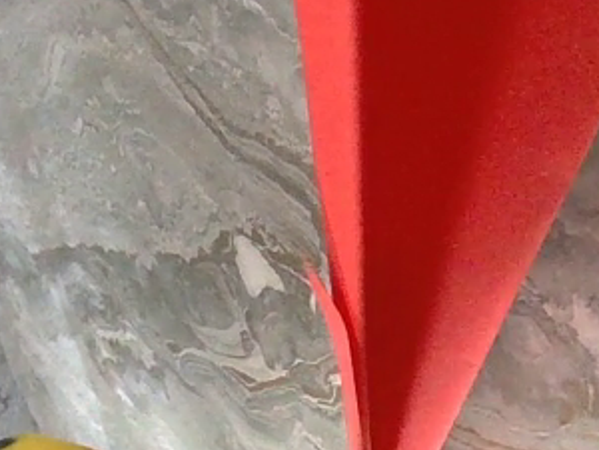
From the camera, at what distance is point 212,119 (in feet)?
0.631

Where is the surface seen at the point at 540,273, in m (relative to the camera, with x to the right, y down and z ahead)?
(0.038, 0.008, 0.122)

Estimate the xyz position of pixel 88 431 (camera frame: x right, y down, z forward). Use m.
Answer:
(-0.129, 0.127, 0.495)

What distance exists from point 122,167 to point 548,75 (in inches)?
7.20

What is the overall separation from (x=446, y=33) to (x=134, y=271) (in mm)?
209

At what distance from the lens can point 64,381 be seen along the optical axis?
493 millimetres

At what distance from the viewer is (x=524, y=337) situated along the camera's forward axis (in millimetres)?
131

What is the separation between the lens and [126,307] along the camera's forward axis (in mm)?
316

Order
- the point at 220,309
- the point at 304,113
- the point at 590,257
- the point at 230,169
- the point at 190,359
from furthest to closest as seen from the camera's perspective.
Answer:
the point at 190,359
the point at 220,309
the point at 230,169
the point at 304,113
the point at 590,257

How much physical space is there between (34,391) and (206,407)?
372 millimetres

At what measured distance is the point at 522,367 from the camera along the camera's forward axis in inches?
5.28

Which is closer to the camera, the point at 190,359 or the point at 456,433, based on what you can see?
the point at 456,433

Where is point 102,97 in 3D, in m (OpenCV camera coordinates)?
(-0.061, -0.040, 0.247)

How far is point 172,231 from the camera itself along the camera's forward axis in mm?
243

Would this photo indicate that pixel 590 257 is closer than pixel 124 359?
Yes

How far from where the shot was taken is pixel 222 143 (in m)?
0.193

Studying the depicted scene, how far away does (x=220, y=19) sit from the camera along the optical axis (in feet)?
0.560

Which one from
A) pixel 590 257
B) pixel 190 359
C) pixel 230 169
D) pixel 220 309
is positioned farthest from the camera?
pixel 190 359

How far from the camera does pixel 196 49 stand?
185 millimetres

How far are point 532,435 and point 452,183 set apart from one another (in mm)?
56

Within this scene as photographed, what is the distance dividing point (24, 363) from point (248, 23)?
0.489m

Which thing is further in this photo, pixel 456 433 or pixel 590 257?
pixel 456 433

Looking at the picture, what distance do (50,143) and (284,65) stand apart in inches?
7.06
